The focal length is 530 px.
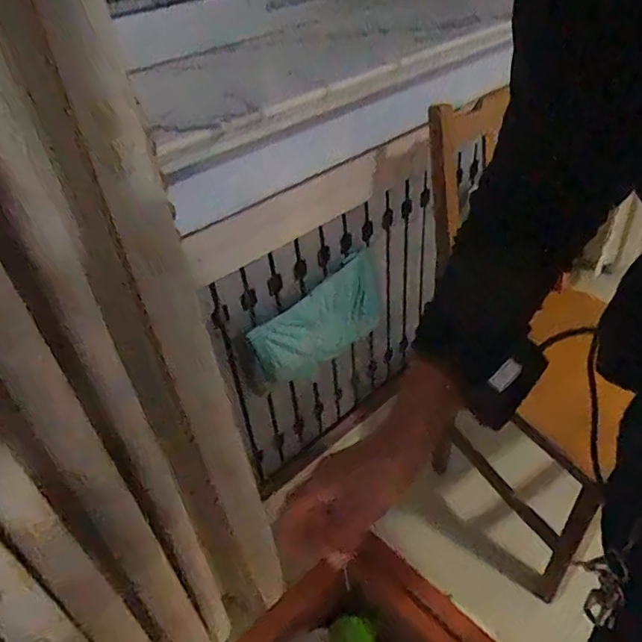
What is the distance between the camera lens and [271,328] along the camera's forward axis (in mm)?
964

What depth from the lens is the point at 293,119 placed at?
2.526 ft

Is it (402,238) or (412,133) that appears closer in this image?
(412,133)

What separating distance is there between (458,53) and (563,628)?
1.084 m

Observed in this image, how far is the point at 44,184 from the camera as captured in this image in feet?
1.594

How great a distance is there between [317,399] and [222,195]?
0.559 m

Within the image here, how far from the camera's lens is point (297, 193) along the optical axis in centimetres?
89.4

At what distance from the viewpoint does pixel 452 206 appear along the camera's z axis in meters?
0.901

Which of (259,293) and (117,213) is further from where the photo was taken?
(259,293)

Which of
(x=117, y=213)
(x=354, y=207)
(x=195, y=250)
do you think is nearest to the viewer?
(x=117, y=213)

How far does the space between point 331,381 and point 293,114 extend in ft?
1.998

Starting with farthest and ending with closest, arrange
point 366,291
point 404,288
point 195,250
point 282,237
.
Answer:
point 404,288 > point 366,291 > point 282,237 > point 195,250

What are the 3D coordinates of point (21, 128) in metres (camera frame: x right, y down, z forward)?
(-0.214, -0.137, 0.382)

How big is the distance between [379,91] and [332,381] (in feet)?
1.990

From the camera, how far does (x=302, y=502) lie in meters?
1.139

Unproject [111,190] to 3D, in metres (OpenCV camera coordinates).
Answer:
(-0.225, -0.140, 0.574)

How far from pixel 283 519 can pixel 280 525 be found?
1.3cm

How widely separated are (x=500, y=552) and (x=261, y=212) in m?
0.868

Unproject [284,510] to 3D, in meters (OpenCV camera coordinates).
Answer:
(-0.077, 0.394, 1.110)

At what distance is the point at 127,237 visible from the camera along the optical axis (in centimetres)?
66.4

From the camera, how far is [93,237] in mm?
619

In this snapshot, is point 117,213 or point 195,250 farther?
point 195,250

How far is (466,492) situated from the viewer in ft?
4.005
